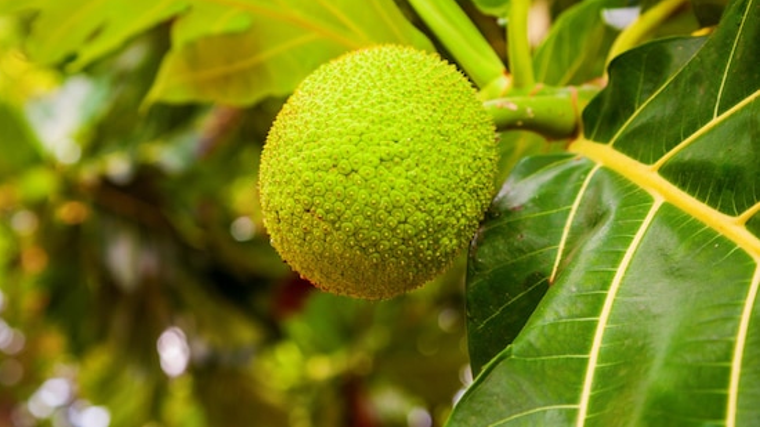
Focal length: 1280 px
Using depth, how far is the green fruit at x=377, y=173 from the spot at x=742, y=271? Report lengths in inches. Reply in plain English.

The vector from the green fruit at x=377, y=173 to the spot at x=742, y=271 has a length of 6.2 in.

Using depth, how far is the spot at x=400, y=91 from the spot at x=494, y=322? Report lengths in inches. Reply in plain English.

The vector from the spot at x=400, y=91 to the spot at x=494, y=322 has a length of 4.5 in.

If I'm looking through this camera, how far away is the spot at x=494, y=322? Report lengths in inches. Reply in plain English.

The distance from the camera to the spot at x=494, y=322 comes out to 23.0 in.

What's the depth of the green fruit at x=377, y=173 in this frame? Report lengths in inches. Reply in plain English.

Relative to the camera, the green fruit at x=377, y=173 sits at a depth of 22.1 in.

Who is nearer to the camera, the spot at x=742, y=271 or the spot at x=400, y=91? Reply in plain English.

Looking at the spot at x=742, y=271 and the spot at x=400, y=91, the camera sits closer to the spot at x=742, y=271.

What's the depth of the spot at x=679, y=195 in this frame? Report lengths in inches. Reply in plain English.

From the lens, the spot at x=679, y=195 is about 21.8 in away.

